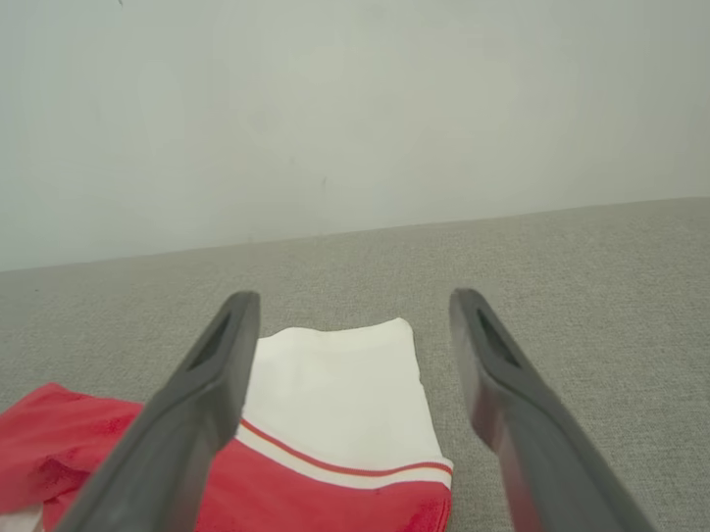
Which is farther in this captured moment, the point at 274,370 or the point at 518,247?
the point at 518,247

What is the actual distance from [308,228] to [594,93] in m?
0.379

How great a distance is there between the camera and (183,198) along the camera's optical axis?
0.645 m

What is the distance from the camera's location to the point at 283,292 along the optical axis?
38.4 cm

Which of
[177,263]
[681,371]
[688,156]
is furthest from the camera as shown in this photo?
[688,156]

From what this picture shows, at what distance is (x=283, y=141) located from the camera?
590mm

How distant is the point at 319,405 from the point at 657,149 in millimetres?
506

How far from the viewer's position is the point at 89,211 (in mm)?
671

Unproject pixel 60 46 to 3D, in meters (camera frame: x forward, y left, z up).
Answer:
(0.561, 0.345, 0.257)

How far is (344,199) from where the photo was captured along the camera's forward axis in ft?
2.034

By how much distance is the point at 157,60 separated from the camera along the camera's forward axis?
1.828ft

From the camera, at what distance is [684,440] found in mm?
226

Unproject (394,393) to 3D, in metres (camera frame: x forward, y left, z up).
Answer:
(0.270, -0.022, -0.071)

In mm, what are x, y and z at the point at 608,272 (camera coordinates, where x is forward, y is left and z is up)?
(345, -184, -5)

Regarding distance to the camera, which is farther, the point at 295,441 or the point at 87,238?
the point at 87,238

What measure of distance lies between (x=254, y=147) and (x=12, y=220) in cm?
38.4

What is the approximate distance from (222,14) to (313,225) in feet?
0.882

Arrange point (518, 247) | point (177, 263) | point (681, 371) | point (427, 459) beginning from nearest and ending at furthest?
1. point (427, 459)
2. point (681, 371)
3. point (518, 247)
4. point (177, 263)

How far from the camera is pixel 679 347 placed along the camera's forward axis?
274 mm

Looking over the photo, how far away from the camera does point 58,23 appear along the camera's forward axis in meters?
0.547

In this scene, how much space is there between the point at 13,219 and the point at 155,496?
78.0 centimetres

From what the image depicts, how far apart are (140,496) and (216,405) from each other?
0.068 ft

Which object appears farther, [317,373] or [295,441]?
[317,373]
